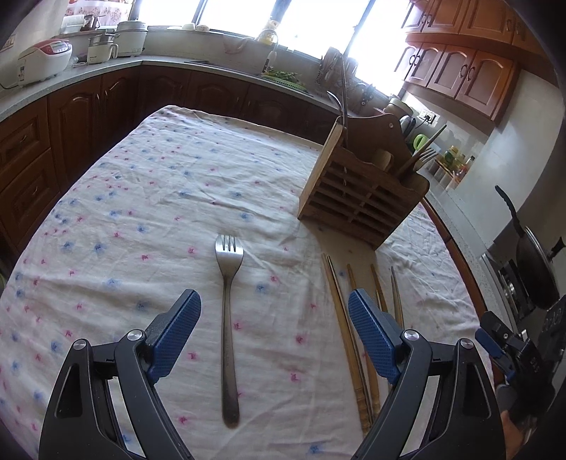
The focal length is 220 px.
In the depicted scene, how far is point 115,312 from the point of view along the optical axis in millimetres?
135

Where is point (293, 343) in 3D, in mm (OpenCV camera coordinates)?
(19, 98, 176)

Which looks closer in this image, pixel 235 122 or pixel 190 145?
pixel 190 145

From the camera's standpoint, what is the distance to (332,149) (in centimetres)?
23.3

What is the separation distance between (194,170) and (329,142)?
0.193m

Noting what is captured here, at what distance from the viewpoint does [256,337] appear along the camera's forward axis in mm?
170

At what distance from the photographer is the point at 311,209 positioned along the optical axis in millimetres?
291

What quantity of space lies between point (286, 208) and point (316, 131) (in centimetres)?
107.2

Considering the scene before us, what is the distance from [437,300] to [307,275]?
0.263 metres

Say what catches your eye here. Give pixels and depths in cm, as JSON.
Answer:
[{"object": "wooden holder", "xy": [361, 191], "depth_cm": 26.1}, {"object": "fork", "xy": [228, 318], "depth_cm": 17.2}, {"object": "tablecloth", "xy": [148, 198], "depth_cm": 22.9}]

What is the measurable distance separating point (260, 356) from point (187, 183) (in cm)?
22.6

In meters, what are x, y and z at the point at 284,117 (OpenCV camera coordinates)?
(0.072, -0.663, 1.137)

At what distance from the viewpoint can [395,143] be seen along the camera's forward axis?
26.2 centimetres

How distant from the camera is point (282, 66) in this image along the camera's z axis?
4.234ft

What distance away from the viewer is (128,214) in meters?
0.203

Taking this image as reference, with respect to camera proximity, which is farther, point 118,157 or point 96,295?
point 118,157

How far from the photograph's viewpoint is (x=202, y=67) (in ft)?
2.973
